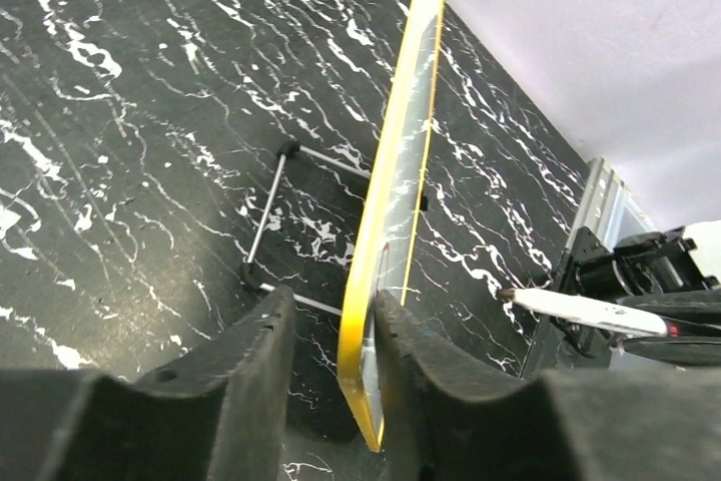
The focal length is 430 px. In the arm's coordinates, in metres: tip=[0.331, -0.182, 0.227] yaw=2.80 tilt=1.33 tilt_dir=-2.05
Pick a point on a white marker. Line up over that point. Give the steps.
White marker: pixel (586, 311)
Where the gripper would land: (331, 296)
Gap right in the picture ≈ 0.087 m
Gap up in the picture ≈ -0.003 m
Picture right, in the arm's axes = (cos(yaw), sin(yaw)) = (cos(2.80), sin(2.80)) = (-0.942, 0.335)
Picture up, in the arm's axes = (-sin(yaw), cos(yaw)) = (-0.335, -0.942)
Move = gap right × picture right + gap up × picture up = 0.087 × (-0.942, 0.335) + (-0.003) × (-0.335, -0.942) = (-0.081, 0.032) m
New position = tip + move = (0.331, -0.182) + (-0.081, 0.032) = (0.250, -0.150) m
Length of the move = √((-0.081)² + 0.032²) = 0.087 m
Lined up already (within 0.02 m)? 0.087 ≥ 0.02, so no
